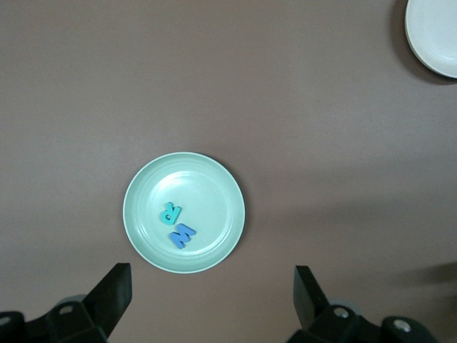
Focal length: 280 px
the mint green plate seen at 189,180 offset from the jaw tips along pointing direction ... 30.8 centimeters
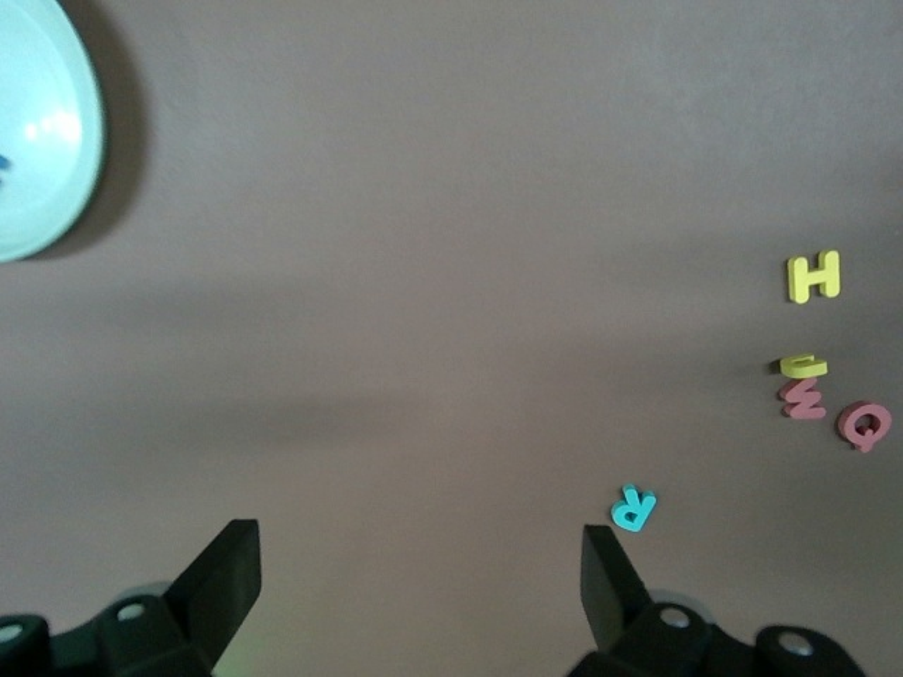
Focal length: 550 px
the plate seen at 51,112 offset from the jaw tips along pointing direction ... 19.8 centimeters
